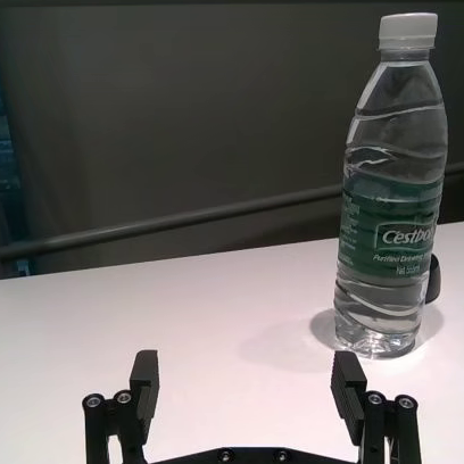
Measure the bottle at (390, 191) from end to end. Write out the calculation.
Physical size ≈ 22.1 cm
Opposite edges: (369, 356), (414, 14)
Size in the image = √((414 − 369)² + (356 − 14)²) = 345 px
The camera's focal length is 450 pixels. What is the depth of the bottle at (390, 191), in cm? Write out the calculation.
Distance = focal length × physical size / size in the image = 450 × 22.1 / 345 = 28.8 cm
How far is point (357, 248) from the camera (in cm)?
29.8
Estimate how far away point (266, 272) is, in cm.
46.1
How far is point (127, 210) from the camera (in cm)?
90.3
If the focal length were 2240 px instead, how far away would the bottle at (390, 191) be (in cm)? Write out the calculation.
Distance = focal length × physical size / size in the image = 2240 × 22.1 / 345 = 143.5 cm
